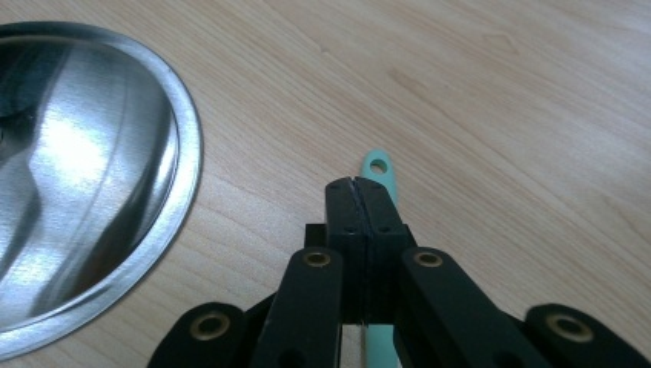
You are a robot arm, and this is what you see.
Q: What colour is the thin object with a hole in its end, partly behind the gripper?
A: It is a mint or teal green.
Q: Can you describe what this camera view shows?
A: A black gripper with closed jaws reaches in from the bottom over a light wood-grain surface. A thin green object with a hole in its end lies partly hidden behind the jaws, and part of a shiny round metal item is at the left edge.
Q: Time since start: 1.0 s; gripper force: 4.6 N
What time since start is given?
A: The time since start is given as 1.0 s.
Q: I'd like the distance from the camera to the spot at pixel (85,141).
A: 140 mm
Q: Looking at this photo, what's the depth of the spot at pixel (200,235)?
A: 132 mm
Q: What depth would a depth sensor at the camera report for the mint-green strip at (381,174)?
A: 149 mm
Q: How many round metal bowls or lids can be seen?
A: Just one.
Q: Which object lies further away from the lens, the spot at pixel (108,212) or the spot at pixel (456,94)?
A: the spot at pixel (456,94)
